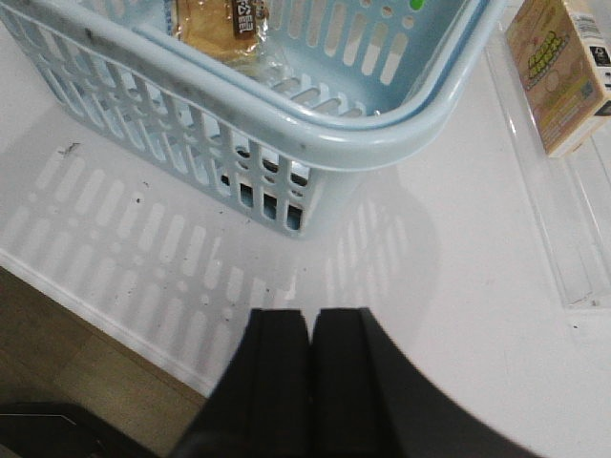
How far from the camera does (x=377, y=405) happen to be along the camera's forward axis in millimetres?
78

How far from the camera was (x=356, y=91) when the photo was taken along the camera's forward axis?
435 millimetres

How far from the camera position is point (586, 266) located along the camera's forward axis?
0.393 meters

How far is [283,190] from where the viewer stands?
0.955ft

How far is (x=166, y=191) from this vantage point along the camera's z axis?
0.379 m

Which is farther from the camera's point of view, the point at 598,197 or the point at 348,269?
the point at 598,197

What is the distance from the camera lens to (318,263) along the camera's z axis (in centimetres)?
36.8

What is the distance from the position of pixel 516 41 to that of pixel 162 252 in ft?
1.303

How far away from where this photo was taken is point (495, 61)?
1.593ft

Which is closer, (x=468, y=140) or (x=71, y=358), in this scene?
(x=468, y=140)

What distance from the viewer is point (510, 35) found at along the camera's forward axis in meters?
0.485

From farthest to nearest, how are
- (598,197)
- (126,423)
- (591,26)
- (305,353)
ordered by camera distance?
(126,423)
(598,197)
(591,26)
(305,353)

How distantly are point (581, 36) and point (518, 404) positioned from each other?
29.5 cm

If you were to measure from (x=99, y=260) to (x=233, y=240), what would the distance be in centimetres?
9.8

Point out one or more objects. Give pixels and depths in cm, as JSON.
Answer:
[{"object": "bread", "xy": [221, 21], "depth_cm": 39.2}]

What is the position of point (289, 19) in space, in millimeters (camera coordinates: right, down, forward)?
(-11, -176, 419)

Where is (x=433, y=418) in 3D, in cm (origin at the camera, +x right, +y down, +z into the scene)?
(2.0, 3.0, 7.0)

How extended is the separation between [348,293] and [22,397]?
3.087ft
